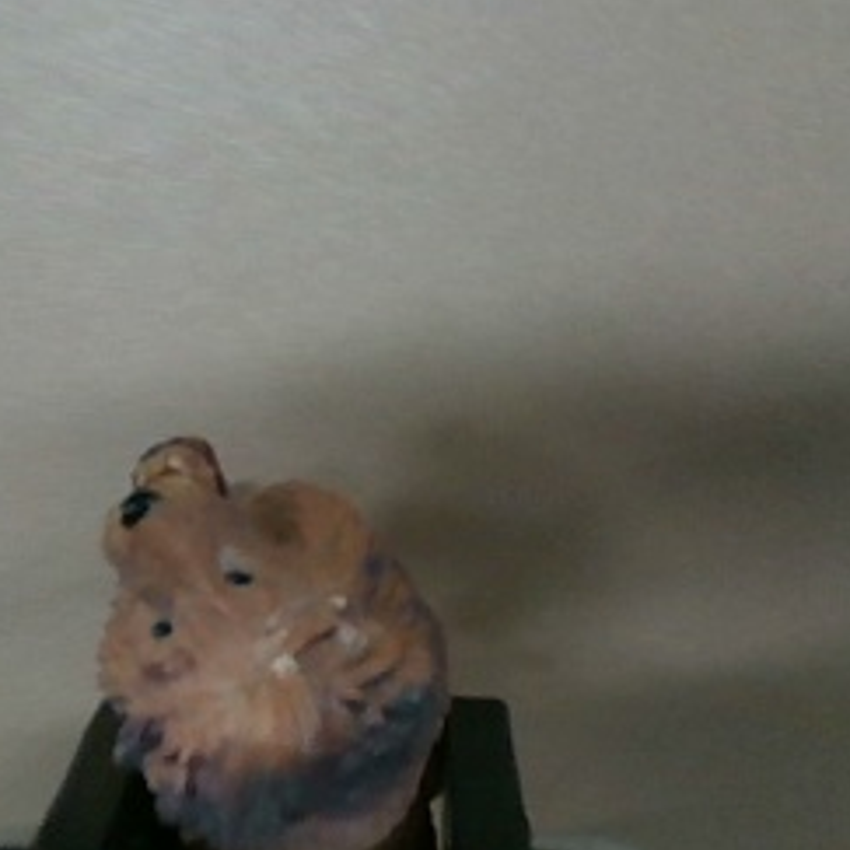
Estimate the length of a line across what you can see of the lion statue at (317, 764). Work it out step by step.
Actual span ≈ 3.0 cm
Edges: (127, 764), (428, 764)
Span in pixels = 428 - 127 = 301 px
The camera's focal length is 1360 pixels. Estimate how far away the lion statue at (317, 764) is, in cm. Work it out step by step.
Depth = focal length × actual span / span in pixels = 1360 × 3.0 / 301 = 13.6 cm
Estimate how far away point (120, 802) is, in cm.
13.6
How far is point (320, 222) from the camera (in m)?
0.19
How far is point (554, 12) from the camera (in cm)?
18.7
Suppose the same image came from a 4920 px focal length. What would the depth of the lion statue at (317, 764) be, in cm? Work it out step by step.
Depth = focal length × actual span / span in pixels = 4920 × 3.0 / 301 = 49.0 cm
